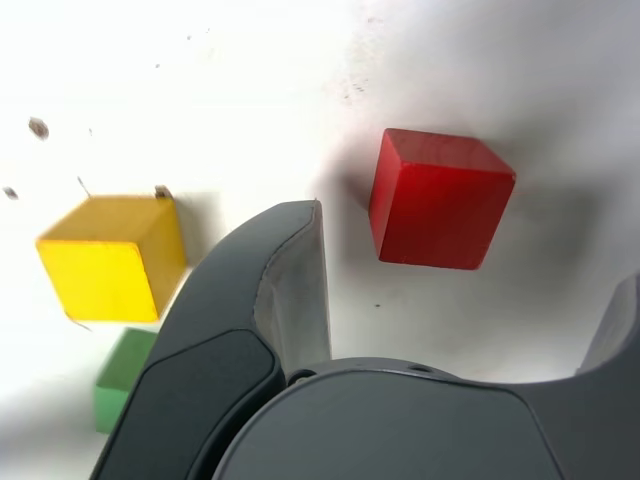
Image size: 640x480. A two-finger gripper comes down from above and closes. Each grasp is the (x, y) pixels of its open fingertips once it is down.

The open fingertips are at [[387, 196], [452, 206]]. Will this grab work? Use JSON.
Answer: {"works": false, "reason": "too_narrow"}

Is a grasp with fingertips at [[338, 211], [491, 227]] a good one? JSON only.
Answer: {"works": true}

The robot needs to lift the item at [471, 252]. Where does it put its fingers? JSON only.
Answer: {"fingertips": [[327, 185], [509, 216]]}

